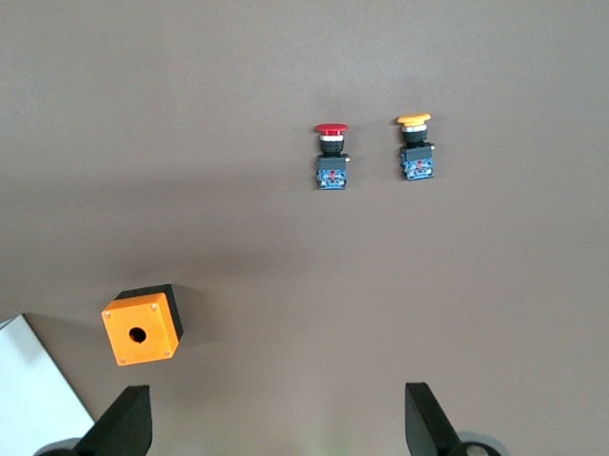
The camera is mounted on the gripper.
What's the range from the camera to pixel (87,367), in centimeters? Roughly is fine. 62 centimeters, roughly.
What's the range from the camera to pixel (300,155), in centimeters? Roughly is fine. 55 centimeters, roughly.
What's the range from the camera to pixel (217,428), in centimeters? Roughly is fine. 65 centimeters, roughly.
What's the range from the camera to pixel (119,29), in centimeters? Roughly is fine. 50 centimeters, roughly.
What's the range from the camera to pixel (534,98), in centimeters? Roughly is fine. 54 centimeters, roughly.
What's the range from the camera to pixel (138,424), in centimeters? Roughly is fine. 14 centimeters, roughly.
